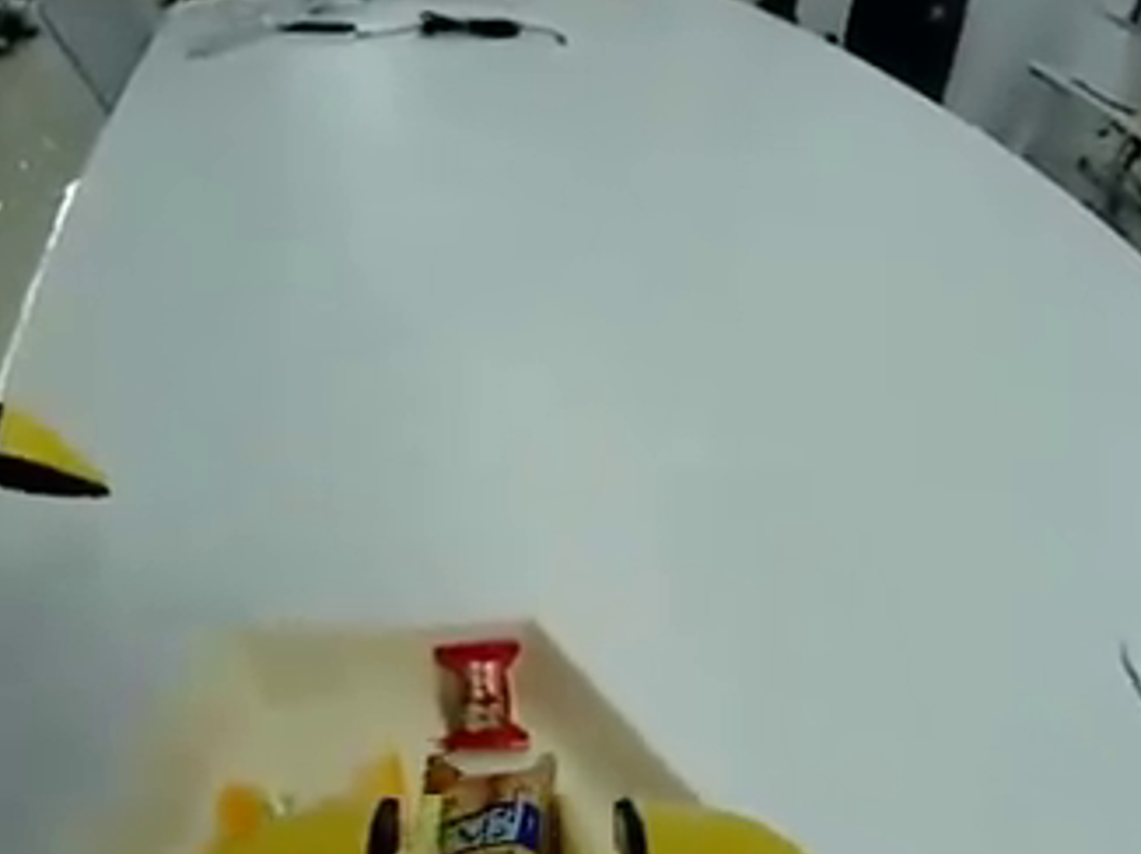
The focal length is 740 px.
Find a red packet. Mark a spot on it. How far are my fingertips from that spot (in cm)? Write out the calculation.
Where the fingertips would meet: at (578, 772), depth ≈ 12.8 cm
Red packet: at (477, 670), depth ≈ 26.1 cm
Forward = object depth - fingertip depth = 26.1 - 12.8 = 13.3 cm
Right of the fingertips ≈ -2.5 cm
Down from the fingertips ≈ 1.7 cm
Straight-line distance = √(forward² + right² + down²) = √(13.3² + (-2.5)² + 1.7²) = 13.6 cm
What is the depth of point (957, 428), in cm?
40.9
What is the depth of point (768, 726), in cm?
27.7
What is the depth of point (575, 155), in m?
0.626
